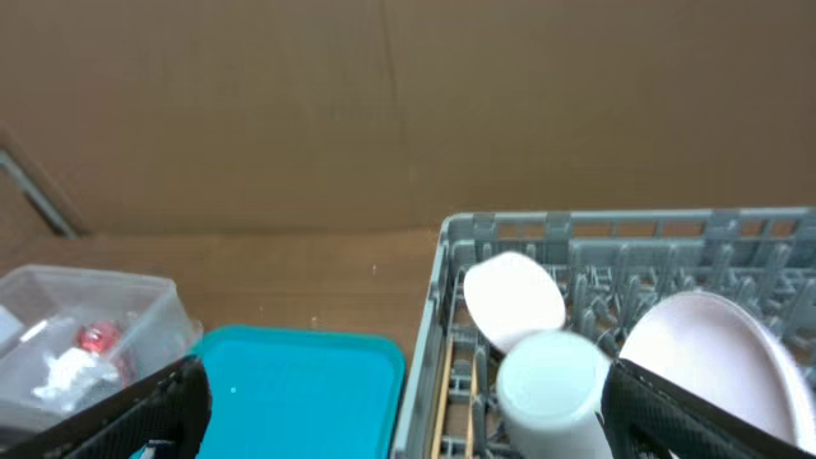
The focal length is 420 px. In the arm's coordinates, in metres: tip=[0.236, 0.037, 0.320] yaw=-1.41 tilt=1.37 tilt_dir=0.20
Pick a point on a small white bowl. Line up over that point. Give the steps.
Small white bowl: pixel (514, 298)
Spot straight below the gripper: below the image
Gap right in the image ≈ 0.077 m
Gap up in the image ≈ 0.247 m
Image right, in the arm's axes = (cos(yaw), sin(yaw)) = (cos(-1.41), sin(-1.41)) = (0.160, -0.987)
Image up, in the arm's axes = (-sin(yaw), cos(yaw)) = (0.987, 0.160)
Move = gap right × image right + gap up × image up = 0.077 × (0.160, -0.987) + 0.247 × (0.987, 0.160) = (0.256, -0.036) m
New position = tip + move = (0.236, 0.037) + (0.256, -0.036) = (0.492, 0.001) m
Length of the move = √(0.256² + (-0.036)²) = 0.259 m
Lined up to begin with (within 0.02 m)? 0.259 ≥ 0.02, so no
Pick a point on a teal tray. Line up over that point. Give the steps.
Teal tray: pixel (304, 384)
Spot straight below the gripper: below the image
Gap right in the image ≈ -0.176 m
Gap up in the image ≈ 0.232 m
Image right, in the arm's axes = (cos(yaw), sin(yaw)) = (cos(-1.41), sin(-1.41)) = (0.160, -0.987)
Image up, in the arm's axes = (-sin(yaw), cos(yaw)) = (0.987, 0.160)
Move = gap right × image right + gap up × image up = -0.176 × (0.160, -0.987) + 0.232 × (0.987, 0.160) = (0.201, 0.211) m
New position = tip + move = (0.236, 0.037) + (0.201, 0.211) = (0.437, 0.248) m
Length of the move = √(0.201² + 0.211²) = 0.291 m
Lined up to begin with (within 0.02 m)? 0.291 ≥ 0.02, so no
